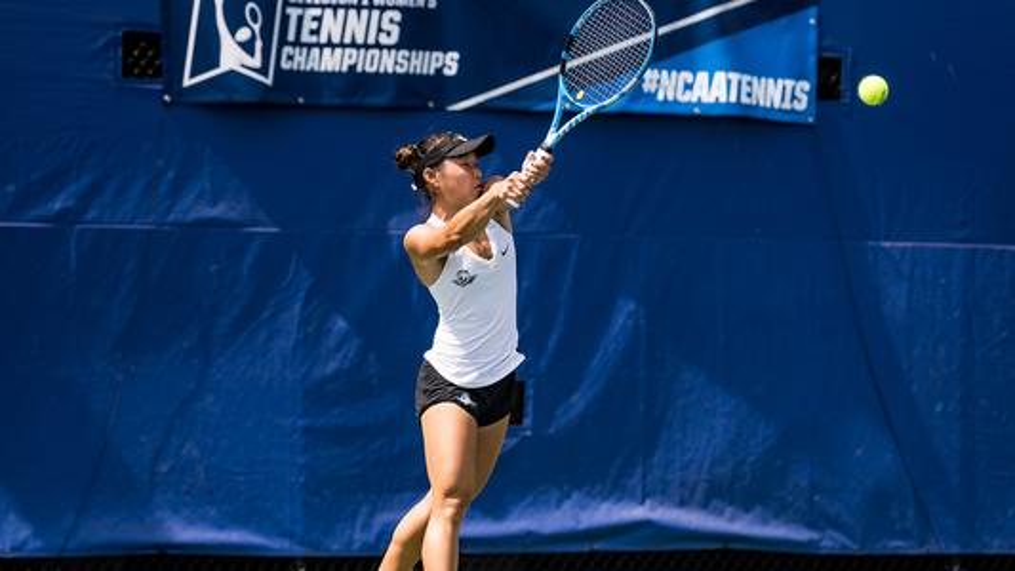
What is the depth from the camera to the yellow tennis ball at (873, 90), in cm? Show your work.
Edges: (857, 90), (890, 90)
Physical span across the line of sight ≈ 12.2 cm
Apparent span = 890 − 857 = 33 px
Focal length ≈ 3440 px
Distance = focal length × physical span ÷ apparent span = 3440 × 12.2 ÷ 33 = 1271.8 cm
